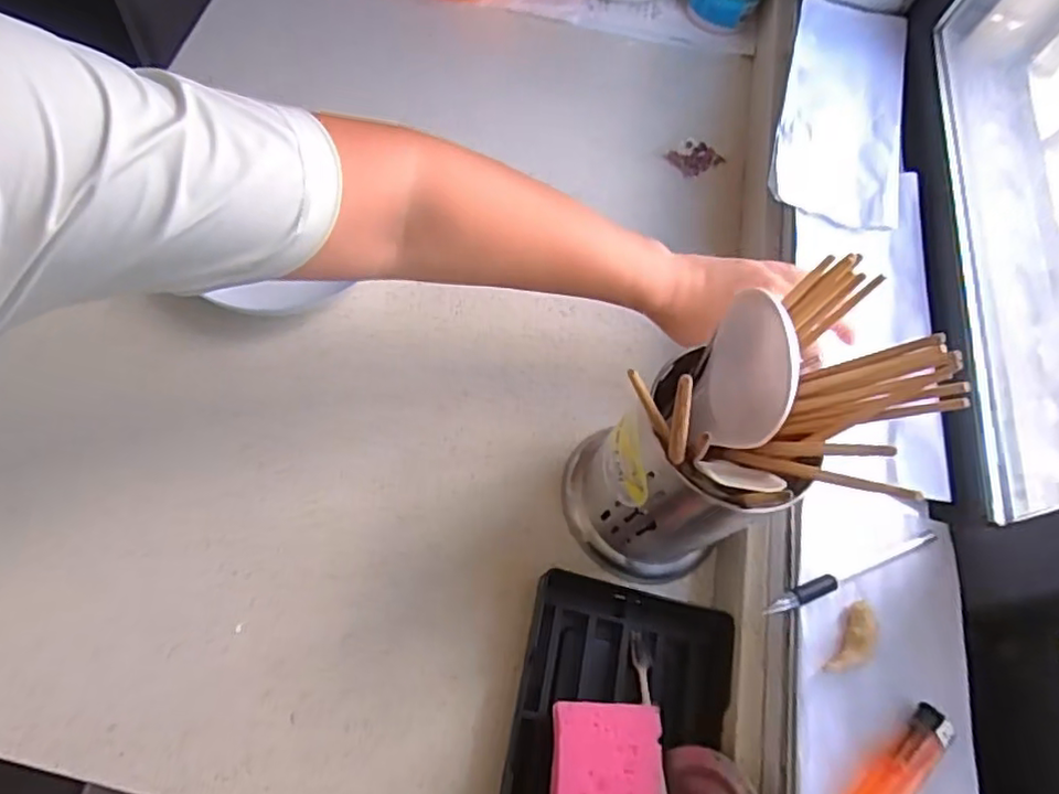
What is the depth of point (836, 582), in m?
0.41
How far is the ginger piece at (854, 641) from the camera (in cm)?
39.3
